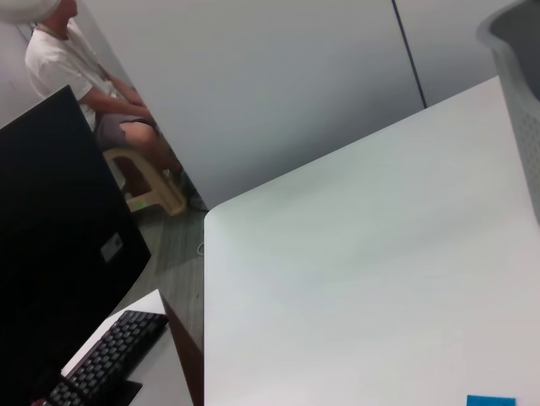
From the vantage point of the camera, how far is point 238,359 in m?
0.507

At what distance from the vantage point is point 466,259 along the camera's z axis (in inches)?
18.96

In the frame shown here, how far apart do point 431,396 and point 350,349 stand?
8.6 cm

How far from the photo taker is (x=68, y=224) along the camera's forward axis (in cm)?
81.0

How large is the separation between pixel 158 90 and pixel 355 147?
11.88 inches

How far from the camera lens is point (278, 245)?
63.7cm

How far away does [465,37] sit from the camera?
2.530 ft

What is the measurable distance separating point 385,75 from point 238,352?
481 mm

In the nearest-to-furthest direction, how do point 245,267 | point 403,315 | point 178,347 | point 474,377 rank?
point 474,377
point 403,315
point 245,267
point 178,347

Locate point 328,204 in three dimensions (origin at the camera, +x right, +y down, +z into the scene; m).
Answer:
(0.075, 0.002, 0.664)

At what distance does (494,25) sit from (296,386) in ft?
1.090

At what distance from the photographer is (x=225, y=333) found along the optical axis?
547mm

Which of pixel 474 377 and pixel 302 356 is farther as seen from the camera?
pixel 302 356

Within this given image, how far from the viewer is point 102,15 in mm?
714

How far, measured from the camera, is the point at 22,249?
0.738 metres

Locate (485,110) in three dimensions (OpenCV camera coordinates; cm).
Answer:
(28.0, -12.0, 68.2)

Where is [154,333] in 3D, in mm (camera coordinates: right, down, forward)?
(-207, 233, 937)

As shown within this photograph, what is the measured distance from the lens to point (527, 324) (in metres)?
0.399

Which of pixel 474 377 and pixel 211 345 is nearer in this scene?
pixel 474 377

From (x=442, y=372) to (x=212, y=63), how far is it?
1.736 ft

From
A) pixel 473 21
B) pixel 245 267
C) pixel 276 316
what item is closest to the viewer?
pixel 276 316

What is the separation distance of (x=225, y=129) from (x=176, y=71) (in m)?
0.112

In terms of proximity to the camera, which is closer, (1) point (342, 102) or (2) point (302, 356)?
(2) point (302, 356)
